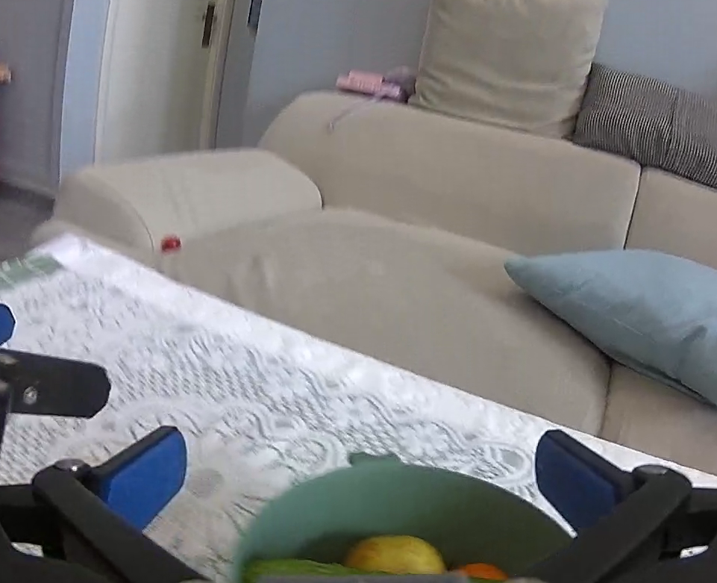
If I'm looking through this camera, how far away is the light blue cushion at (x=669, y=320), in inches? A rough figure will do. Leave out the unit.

26

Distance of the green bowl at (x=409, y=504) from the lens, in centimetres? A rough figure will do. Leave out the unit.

33

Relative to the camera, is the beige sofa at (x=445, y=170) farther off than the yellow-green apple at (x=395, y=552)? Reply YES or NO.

YES

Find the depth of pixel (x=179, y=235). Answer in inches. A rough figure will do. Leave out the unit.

39

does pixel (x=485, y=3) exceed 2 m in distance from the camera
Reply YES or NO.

NO

